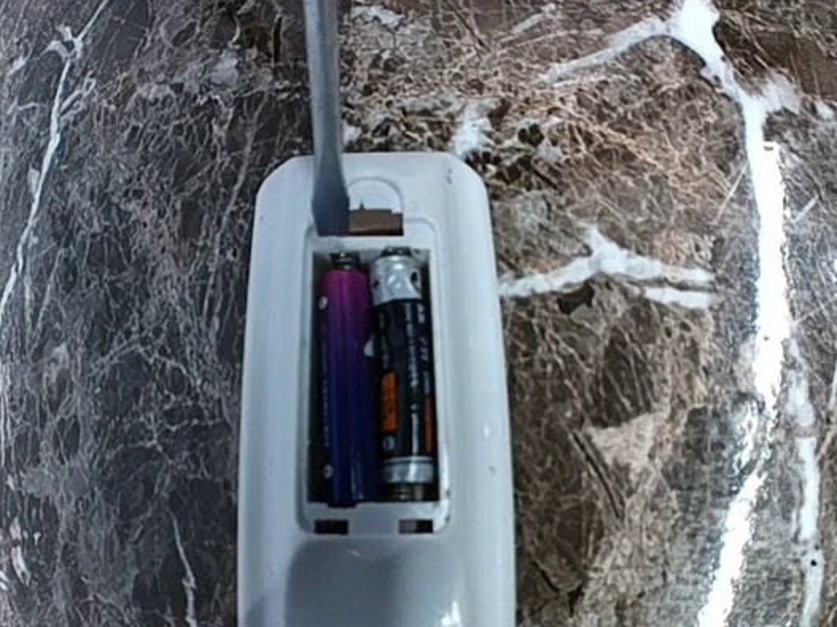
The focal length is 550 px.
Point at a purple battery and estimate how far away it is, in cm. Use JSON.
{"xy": [344, 299], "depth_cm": 9.6}
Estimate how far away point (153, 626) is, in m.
0.158
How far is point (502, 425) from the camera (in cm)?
9.2
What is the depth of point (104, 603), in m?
0.167
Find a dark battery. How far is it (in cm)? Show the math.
Position in the image: (398, 296)
Edges: (397, 248), (412, 499)
Apparent span = √((412 − 397)² + (499 − 248)²) = 251 px
Physical span ≈ 4.5 cm
Distance from the camera = focal length × physical span ÷ apparent span = 550 × 4.5 ÷ 251 = 9.9 cm
